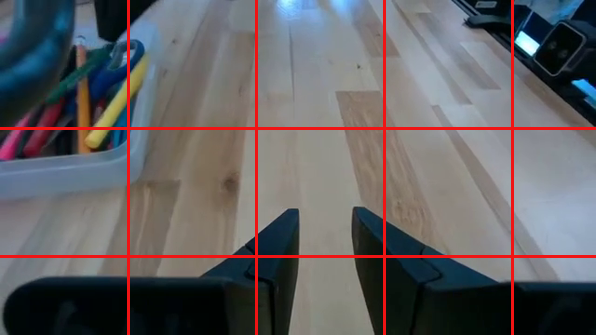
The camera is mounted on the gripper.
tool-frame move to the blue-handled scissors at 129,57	Left: 18.2 cm, then up: 6.0 cm, then forward: 22.5 cm.
